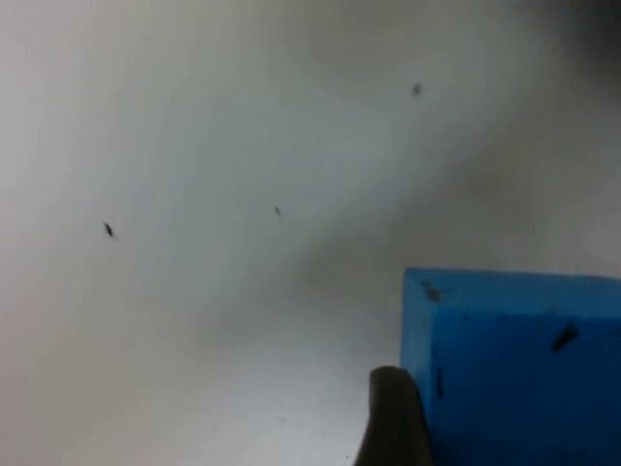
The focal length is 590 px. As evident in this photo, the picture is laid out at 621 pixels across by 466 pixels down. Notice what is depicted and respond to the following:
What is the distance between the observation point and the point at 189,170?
168mm

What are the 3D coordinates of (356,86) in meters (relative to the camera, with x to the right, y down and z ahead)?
(0.013, -0.044, 0.162)

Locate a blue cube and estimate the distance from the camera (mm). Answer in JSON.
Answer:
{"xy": [514, 340], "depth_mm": 93}

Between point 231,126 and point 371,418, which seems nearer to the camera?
point 371,418

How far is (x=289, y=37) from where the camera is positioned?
16.2 cm

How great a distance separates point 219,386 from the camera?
0.174m

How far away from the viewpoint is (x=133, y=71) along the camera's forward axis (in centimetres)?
16.7

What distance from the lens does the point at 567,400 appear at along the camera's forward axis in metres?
0.094

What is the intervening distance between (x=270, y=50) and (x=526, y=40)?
0.223 ft

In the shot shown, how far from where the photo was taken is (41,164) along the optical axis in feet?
0.564

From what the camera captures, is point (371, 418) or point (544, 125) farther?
point (544, 125)

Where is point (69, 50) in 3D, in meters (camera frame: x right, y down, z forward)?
(-0.067, -0.056, 0.168)

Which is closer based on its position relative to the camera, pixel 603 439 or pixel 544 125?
pixel 603 439

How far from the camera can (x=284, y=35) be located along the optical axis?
0.531 feet

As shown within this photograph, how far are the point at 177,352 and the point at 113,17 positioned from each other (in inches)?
3.79

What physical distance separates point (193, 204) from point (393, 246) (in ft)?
0.190

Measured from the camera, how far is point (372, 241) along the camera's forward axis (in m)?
0.166

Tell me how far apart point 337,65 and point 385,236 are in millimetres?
49
